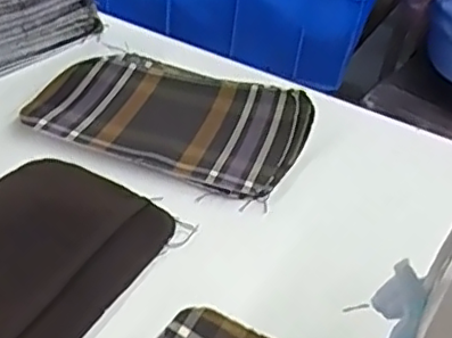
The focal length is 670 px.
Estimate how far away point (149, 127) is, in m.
0.525
